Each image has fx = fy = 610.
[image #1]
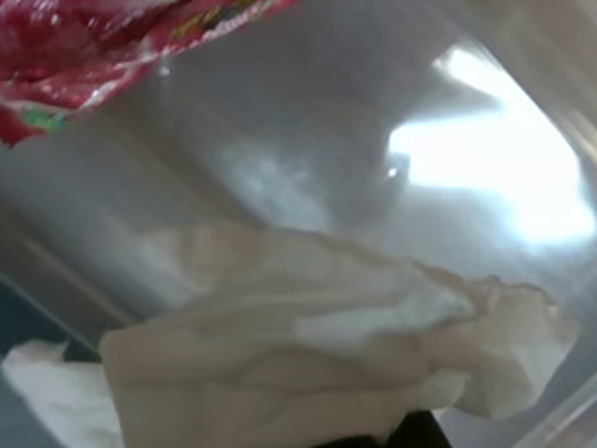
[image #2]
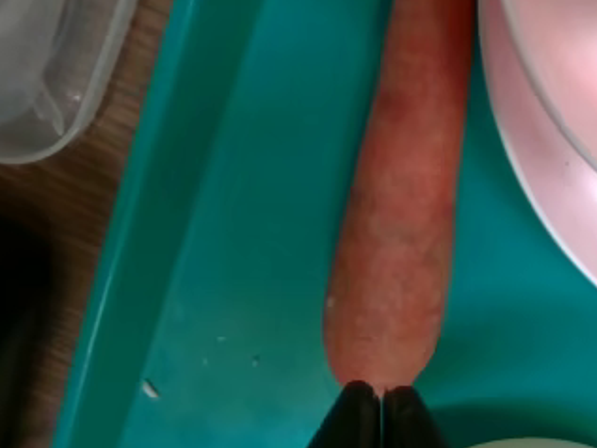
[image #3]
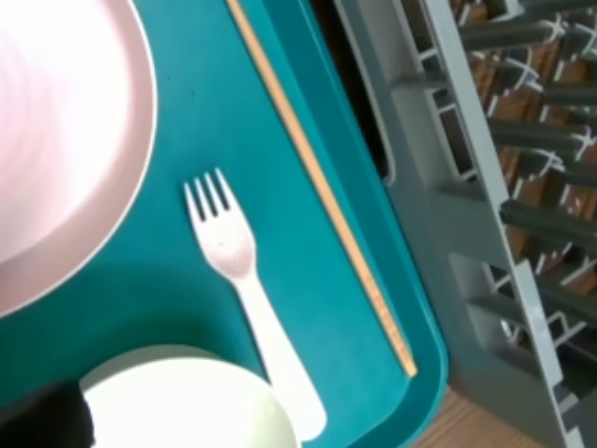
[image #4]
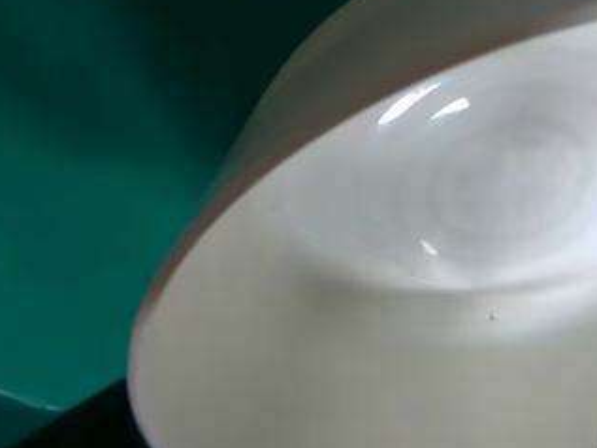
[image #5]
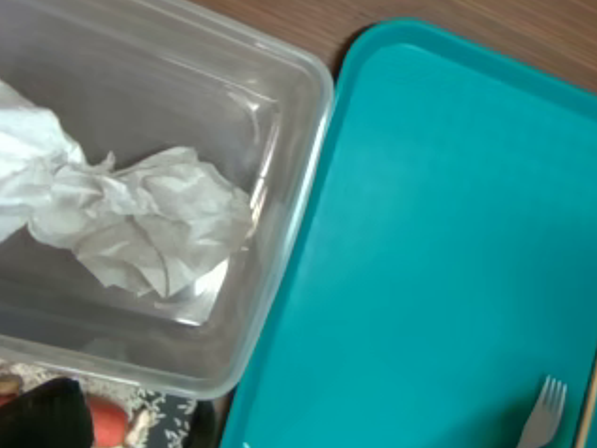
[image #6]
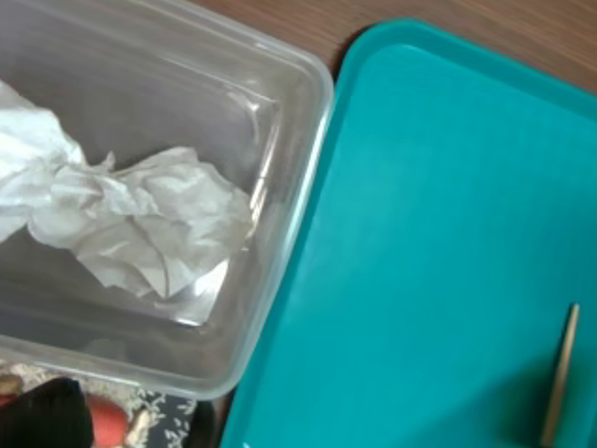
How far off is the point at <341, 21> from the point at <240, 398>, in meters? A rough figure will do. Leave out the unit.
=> 0.26
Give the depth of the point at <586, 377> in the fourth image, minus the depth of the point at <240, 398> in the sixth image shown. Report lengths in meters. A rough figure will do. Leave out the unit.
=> -0.30
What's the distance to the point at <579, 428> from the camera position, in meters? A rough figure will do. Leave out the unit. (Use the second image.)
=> 0.17
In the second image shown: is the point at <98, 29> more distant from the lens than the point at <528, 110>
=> yes
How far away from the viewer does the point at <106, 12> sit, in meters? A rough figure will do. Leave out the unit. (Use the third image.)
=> 0.26
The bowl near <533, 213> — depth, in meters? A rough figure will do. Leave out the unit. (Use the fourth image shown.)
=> 0.11
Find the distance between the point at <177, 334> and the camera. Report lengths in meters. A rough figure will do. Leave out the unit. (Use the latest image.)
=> 0.42
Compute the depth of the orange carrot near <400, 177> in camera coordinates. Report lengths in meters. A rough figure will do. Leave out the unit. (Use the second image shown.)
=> 0.13
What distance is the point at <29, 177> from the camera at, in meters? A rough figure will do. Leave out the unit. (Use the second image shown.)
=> 0.18
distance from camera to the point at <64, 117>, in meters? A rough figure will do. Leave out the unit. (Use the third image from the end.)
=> 0.11
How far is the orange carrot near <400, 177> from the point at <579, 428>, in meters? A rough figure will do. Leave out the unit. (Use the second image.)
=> 0.10
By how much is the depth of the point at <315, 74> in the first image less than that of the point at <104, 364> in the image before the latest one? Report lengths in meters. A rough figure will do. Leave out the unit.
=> 0.16
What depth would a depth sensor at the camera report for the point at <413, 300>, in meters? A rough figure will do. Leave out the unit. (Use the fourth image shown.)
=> 0.12
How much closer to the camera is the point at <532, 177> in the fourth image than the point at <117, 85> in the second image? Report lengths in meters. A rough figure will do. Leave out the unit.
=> 0.06
